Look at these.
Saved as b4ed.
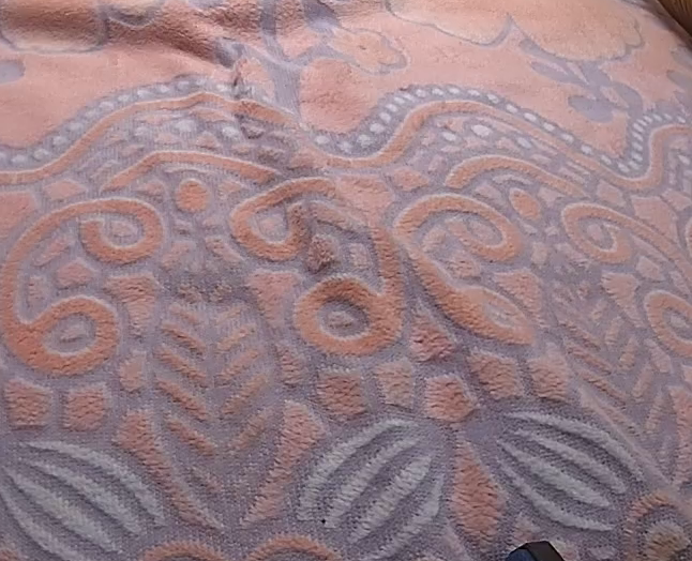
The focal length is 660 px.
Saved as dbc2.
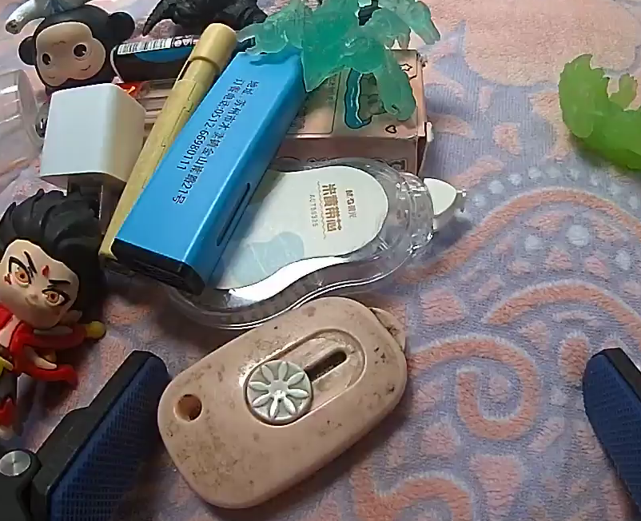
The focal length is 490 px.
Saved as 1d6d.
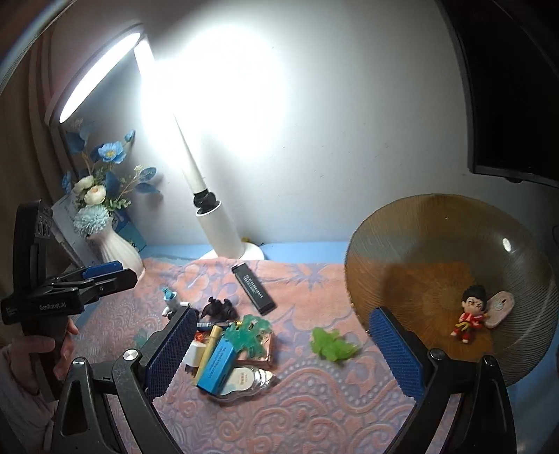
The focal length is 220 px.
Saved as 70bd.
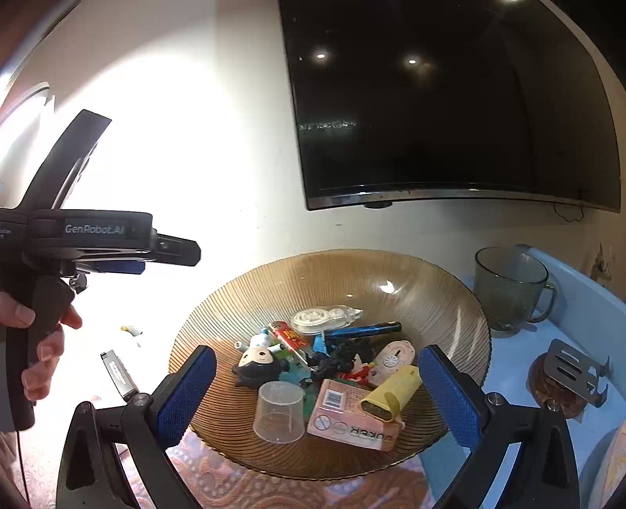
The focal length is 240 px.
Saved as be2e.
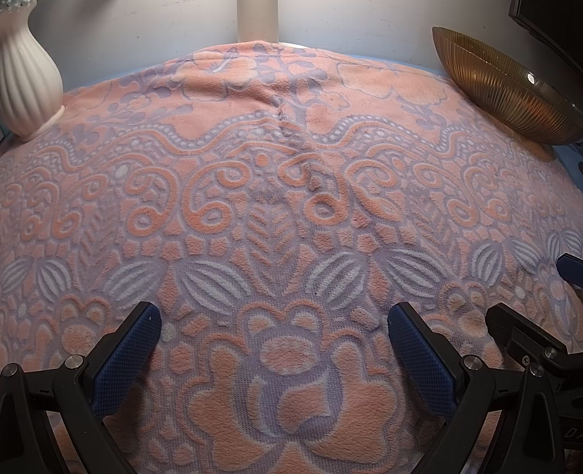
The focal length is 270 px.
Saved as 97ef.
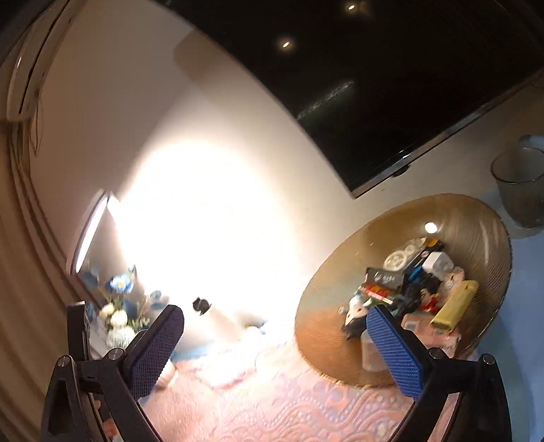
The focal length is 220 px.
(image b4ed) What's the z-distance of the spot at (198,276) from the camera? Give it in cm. Approx. 14.1cm.
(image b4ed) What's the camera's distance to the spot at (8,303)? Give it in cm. Approx. 12.8cm.
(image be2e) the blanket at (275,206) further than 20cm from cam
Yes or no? No.
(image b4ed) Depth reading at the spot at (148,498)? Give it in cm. Approx. 10.4cm.
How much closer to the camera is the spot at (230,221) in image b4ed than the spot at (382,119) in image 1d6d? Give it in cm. 6.4cm.
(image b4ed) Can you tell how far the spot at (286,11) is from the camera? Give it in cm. Approx. 24.5cm.
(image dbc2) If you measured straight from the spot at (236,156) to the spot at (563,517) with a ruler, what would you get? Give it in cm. Approx. 11.2cm.
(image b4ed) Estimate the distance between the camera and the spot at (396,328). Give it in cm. Approx. 13.9cm.
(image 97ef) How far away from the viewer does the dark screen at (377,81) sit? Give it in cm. Approx. 17.8cm.
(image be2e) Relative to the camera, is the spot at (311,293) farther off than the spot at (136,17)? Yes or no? No.
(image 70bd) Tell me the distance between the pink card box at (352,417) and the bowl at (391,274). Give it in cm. Approx. 18.9cm.
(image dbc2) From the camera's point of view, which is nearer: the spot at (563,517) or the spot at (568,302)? The spot at (563,517).
